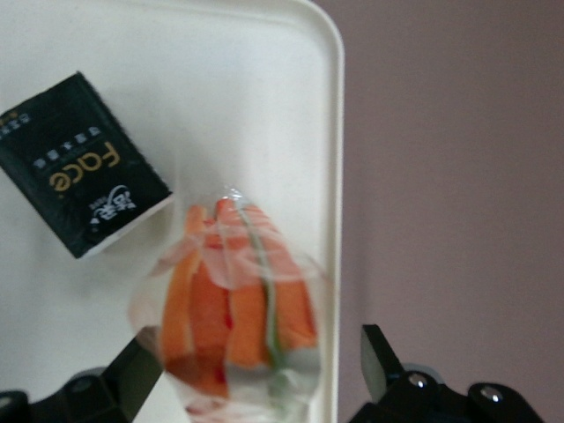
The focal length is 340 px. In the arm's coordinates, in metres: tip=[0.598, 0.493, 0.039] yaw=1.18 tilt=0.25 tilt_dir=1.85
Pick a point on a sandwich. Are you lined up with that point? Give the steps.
Sandwich: at (233, 300)
Spot straight below the gripper: (264, 328)
Offset right in the image ≈ -0.015 m
Offset up in the image ≈ 0.024 m
Image right, in the arm's axes = (cos(yaw), sin(yaw)) = (cos(1.18), sin(1.18)) = (0.381, 0.925)
Image up, in the arm's axes = (-sin(yaw), cos(yaw)) = (-0.925, 0.381)
Move = offset right · image right + offset up · image up = -0.015 · (0.381, 0.925) + 0.024 · (-0.925, 0.381) = (-0.028, -0.005) m
Target = tip + move = (0.598, 0.493) + (-0.028, -0.005) = (0.570, 0.488) m
Length of the move = √((-0.028)² + (-0.005)²) = 0.028 m
Lined up (within 0.02 m)? 0.028 ≥ 0.02, so no
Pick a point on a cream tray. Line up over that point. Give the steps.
Cream tray: at (220, 87)
Spot straight below the gripper: (264, 328)
Offset right in the image ≈ -0.017 m
Offset up in the image ≈ 0.129 m
Image right, in the arm's axes = (cos(yaw), sin(yaw)) = (cos(1.18), sin(1.18)) = (0.381, 0.925)
Image up, in the arm's axes = (-sin(yaw), cos(yaw)) = (-0.925, 0.381)
Move = offset right · image right + offset up · image up = -0.017 · (0.381, 0.925) + 0.129 · (-0.925, 0.381) = (-0.126, 0.033) m
Target = tip + move = (0.598, 0.493) + (-0.126, 0.033) = (0.472, 0.526) m
Length of the move = √((-0.126)² + 0.033²) = 0.130 m
Lined up to begin with (within 0.02 m)? 0.130 ≥ 0.02, so no
